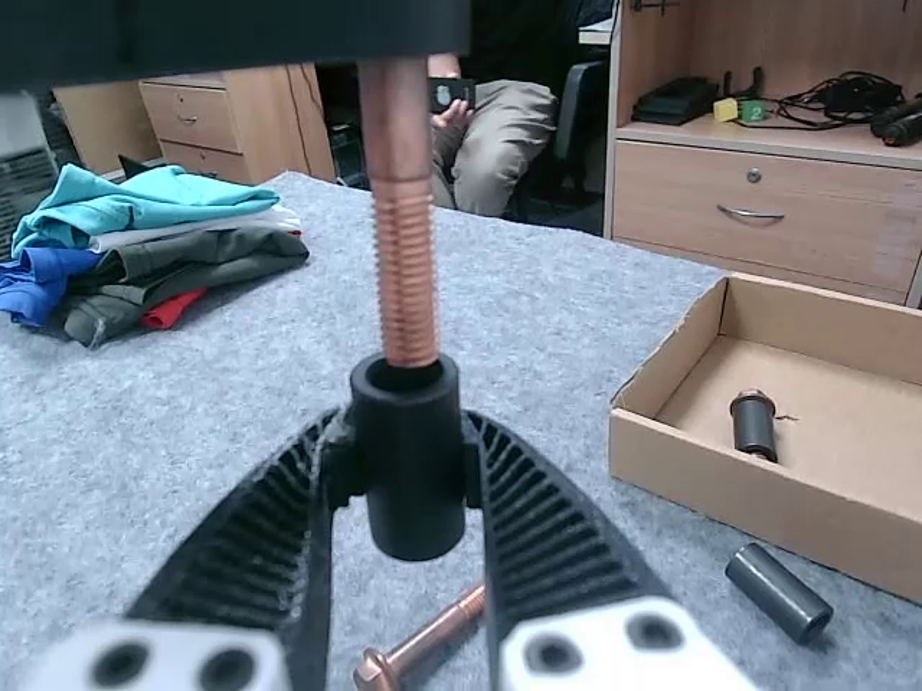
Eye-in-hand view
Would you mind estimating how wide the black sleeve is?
Around 2.0 cm, I'd say.

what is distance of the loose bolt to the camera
24.1 cm or so.

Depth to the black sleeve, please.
Around 12.0 cm.

